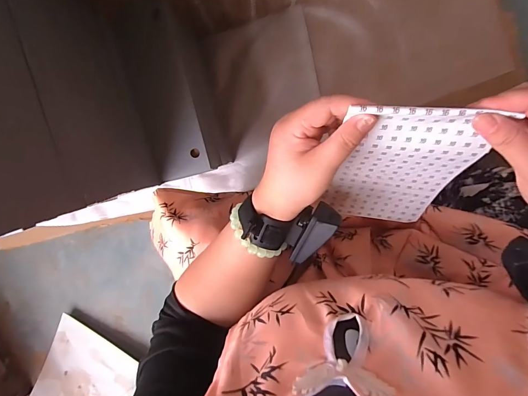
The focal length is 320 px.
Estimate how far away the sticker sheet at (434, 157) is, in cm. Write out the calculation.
Opposite edges: (346, 113), (524, 118)
True size: about 17.4 cm
Size in pixels = sqrt((524 - 346)^2 + (118 - 113)^2) = 178 px
Distance from the camera = focal length * true size / size in pixels = 320 * 17.4 / 178 = 31.3 cm
